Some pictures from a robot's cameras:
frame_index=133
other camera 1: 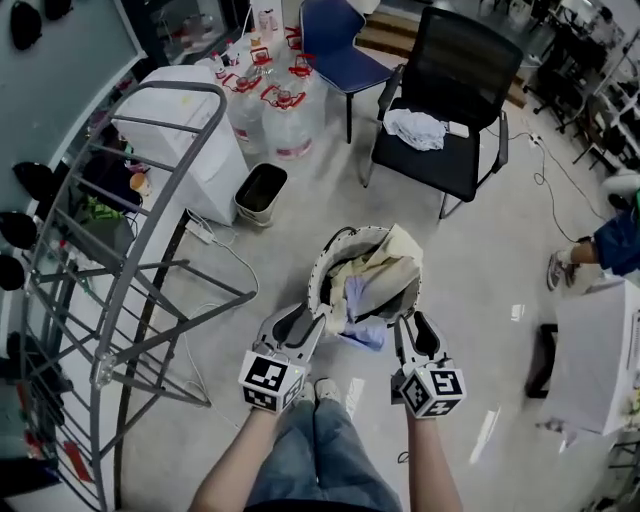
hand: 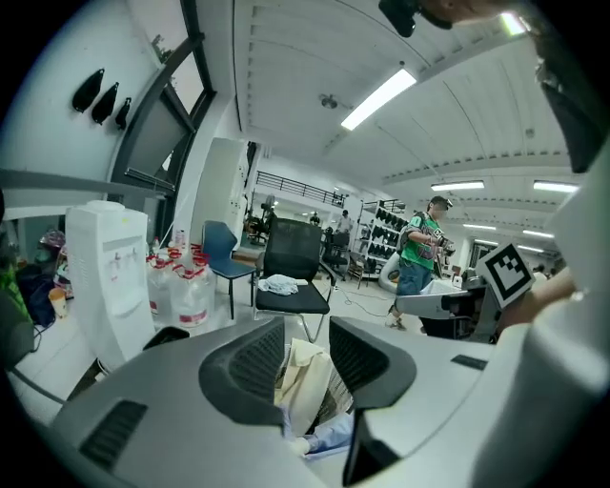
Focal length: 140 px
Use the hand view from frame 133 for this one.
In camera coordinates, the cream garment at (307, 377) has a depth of 49 cm.
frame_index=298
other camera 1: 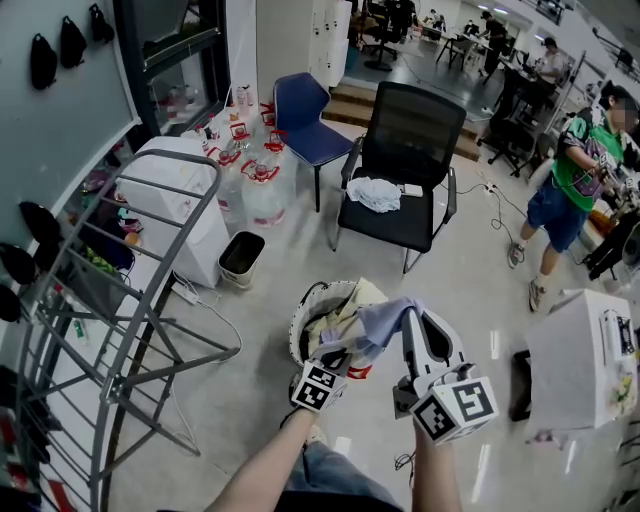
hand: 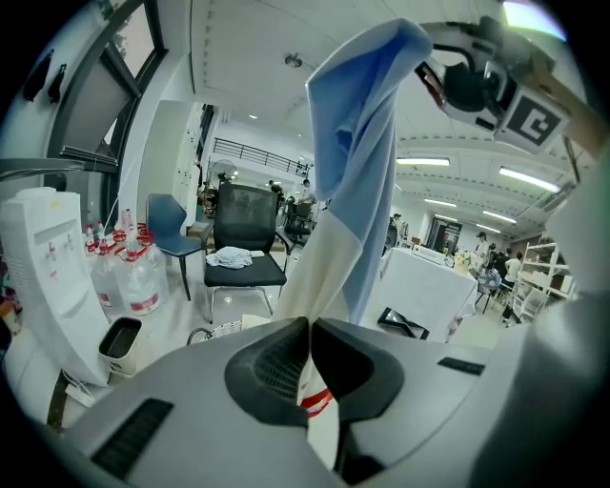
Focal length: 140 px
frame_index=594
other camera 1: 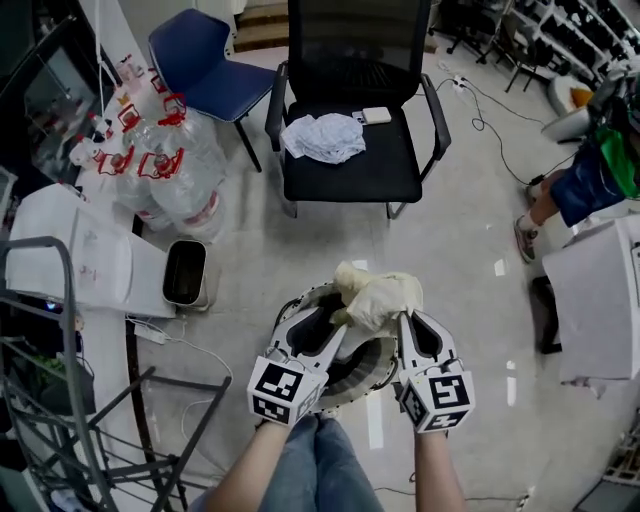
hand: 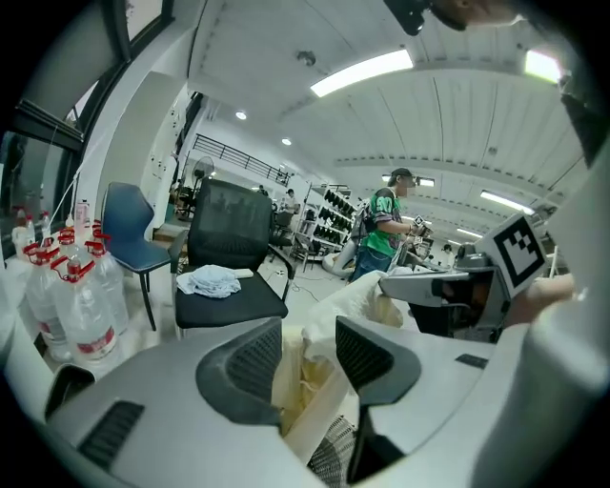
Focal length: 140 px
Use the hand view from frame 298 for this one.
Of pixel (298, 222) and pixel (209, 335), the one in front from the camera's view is pixel (209, 335).
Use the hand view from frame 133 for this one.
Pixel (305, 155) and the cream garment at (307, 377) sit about 367 cm from each other.
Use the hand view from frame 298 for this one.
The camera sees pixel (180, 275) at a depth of 121 cm.
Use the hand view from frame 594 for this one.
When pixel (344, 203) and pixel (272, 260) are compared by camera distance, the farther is pixel (344, 203).
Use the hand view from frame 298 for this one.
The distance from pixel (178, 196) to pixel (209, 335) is 180 cm.
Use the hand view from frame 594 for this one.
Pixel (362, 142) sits 252 cm from the camera.
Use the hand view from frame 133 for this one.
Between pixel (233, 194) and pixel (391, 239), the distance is 361 cm.
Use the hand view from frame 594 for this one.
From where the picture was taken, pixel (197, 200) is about 68 cm away.
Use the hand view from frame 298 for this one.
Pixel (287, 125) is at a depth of 267 cm.
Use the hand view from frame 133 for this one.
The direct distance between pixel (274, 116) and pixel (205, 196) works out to 205 cm.
